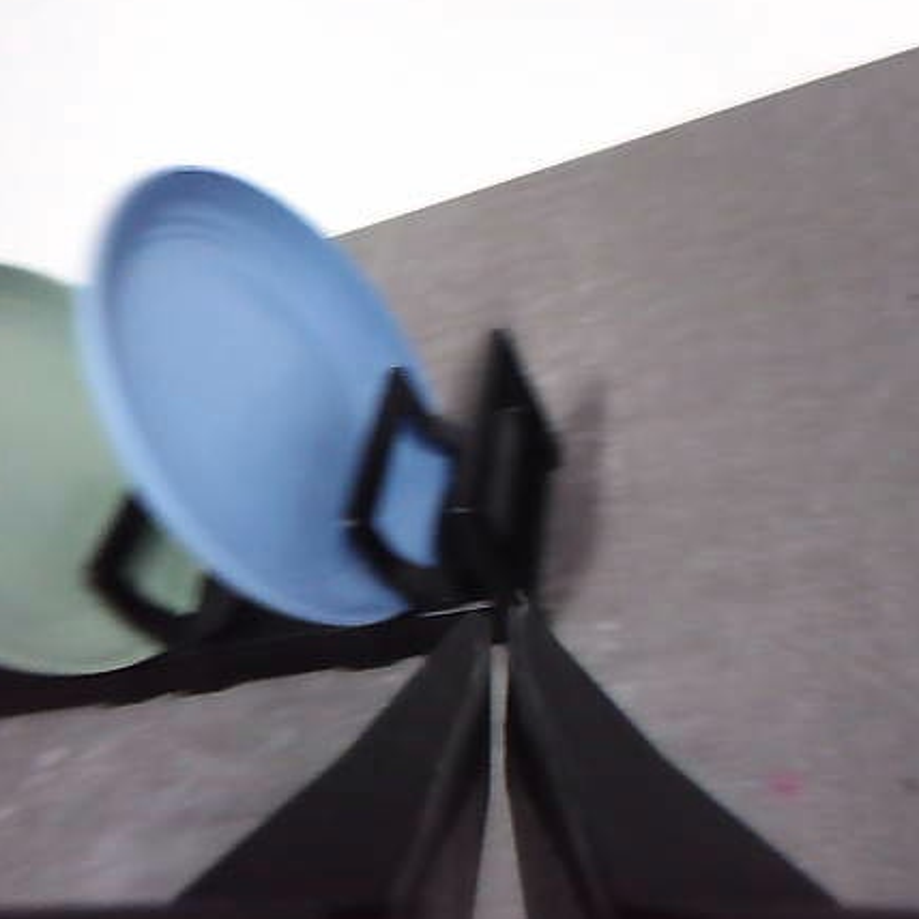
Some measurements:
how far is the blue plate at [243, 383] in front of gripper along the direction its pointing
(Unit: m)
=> 0.279 m.
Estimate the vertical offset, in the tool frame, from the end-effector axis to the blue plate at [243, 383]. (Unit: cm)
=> Down by 6.4 cm.
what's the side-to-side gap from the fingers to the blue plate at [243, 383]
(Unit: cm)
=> Left by 10.5 cm.
